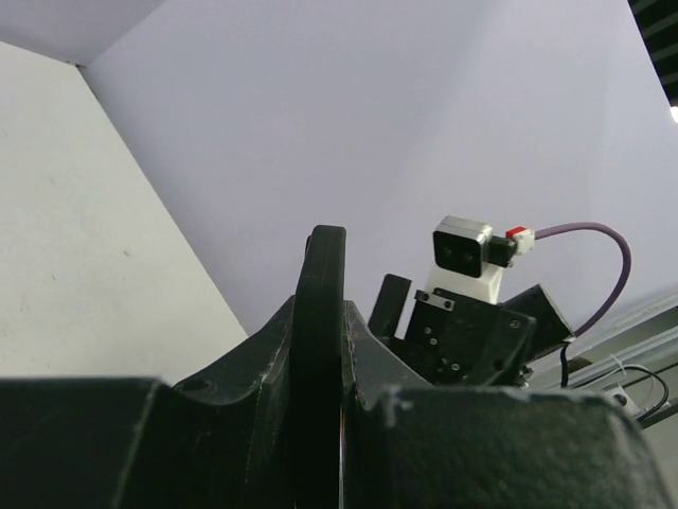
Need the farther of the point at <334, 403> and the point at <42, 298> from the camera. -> point at <42, 298>
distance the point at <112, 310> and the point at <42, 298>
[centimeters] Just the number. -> 9.5
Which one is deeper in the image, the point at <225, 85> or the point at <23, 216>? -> point at <225, 85>
